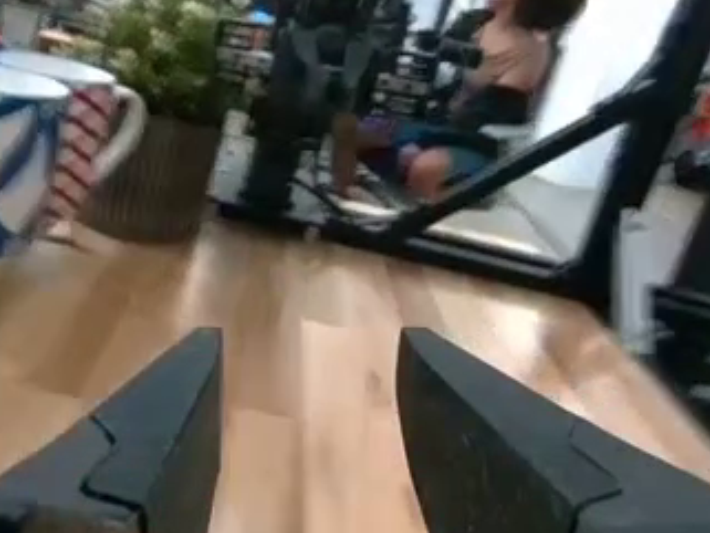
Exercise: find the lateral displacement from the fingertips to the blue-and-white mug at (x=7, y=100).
14.9 cm to the left

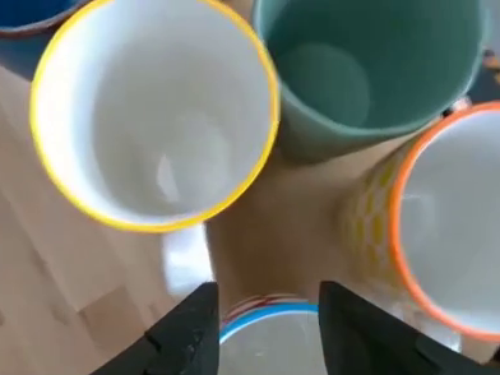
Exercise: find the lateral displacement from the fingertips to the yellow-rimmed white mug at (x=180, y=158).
4.3 cm to the left

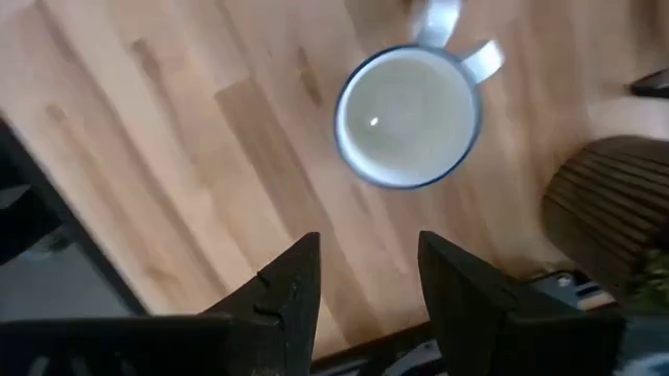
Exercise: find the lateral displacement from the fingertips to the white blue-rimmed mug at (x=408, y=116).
4.8 cm to the right

